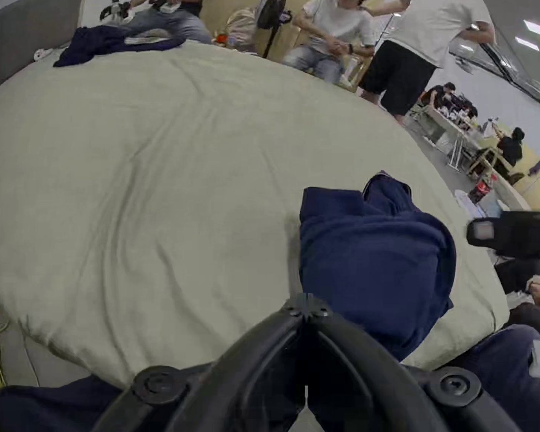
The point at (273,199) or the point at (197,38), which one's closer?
The point at (273,199)
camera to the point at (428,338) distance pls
21.4 cm
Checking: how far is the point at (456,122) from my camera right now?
273.2 cm
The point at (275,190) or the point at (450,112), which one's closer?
The point at (275,190)
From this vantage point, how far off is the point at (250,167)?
33.0 cm
